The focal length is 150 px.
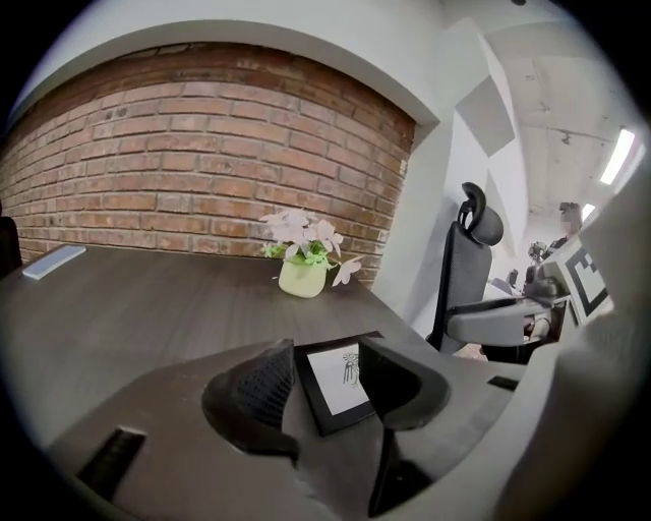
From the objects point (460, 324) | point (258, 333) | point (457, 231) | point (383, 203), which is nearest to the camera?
point (460, 324)

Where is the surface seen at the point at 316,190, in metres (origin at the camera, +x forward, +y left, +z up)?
(0.467, 0.030, 0.226)

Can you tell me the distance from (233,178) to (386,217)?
0.57 meters

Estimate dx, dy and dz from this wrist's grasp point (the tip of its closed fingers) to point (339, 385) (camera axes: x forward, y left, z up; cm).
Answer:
(4.5, -0.8, -9.6)

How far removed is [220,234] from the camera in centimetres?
40.2

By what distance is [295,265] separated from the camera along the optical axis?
1.016ft

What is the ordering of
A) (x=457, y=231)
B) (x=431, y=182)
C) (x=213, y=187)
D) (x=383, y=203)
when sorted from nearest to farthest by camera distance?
(x=457, y=231) < (x=213, y=187) < (x=431, y=182) < (x=383, y=203)

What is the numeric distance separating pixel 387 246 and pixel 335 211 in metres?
0.29

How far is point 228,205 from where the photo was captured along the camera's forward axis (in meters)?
0.39

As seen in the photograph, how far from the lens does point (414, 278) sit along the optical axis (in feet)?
1.68

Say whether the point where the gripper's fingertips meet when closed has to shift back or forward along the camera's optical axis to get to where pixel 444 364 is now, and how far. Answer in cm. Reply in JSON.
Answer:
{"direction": "back", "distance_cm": 6.3}

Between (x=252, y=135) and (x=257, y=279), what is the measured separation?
401 mm

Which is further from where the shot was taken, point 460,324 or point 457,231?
point 457,231

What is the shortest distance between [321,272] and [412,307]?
1.439 ft

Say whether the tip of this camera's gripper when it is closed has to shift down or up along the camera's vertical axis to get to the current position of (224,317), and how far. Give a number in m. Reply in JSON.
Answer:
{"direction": "down", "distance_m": 0.039}

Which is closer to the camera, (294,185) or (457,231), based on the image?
(457,231)

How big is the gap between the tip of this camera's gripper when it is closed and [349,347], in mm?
134

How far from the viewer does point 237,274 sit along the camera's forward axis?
0.35 m

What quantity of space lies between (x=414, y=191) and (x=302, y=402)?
0.69 metres

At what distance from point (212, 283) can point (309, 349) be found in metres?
0.25

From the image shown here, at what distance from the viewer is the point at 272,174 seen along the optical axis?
15.76 inches

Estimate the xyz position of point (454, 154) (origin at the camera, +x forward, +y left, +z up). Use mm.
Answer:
(383, -455, 380)

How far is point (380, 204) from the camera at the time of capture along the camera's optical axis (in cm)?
57.1

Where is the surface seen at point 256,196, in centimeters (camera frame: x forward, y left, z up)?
(40.8, 20.2, 18.7)

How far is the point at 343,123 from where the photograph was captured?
1.339ft

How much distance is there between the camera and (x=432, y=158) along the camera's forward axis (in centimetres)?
44.3

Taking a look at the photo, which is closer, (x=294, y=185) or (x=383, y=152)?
(x=294, y=185)
